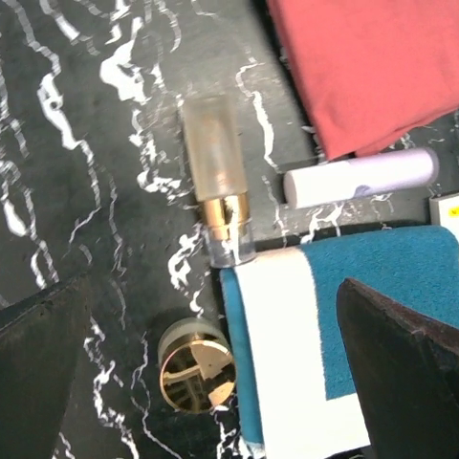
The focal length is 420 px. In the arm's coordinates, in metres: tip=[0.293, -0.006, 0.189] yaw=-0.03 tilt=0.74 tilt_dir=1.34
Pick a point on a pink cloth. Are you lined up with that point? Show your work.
Pink cloth: pixel (394, 59)
Where the gripper would land, going straight down: (173, 222)
Error right in the image ~ 0.164 m
Error up in the image ~ 0.123 m
Image right, in the arm's axes = (cos(yaw), sin(yaw)) = (cos(-0.03), sin(-0.03)) = (1.000, -0.030)
Image up, in the arm's axes = (-sin(yaw), cos(yaw)) = (0.030, 1.000)
Move = error right * image right + error up * image up = 0.164 * (1.000, -0.030) + 0.123 * (0.030, 1.000) = (0.168, 0.118) m
Target = tip + move = (0.293, -0.006) + (0.168, 0.118) = (0.461, 0.112) m
Length of the move = sqrt(0.168**2 + 0.118**2) = 0.205 m
Lined up (within 0.02 m)? 0.205 >= 0.02, so no
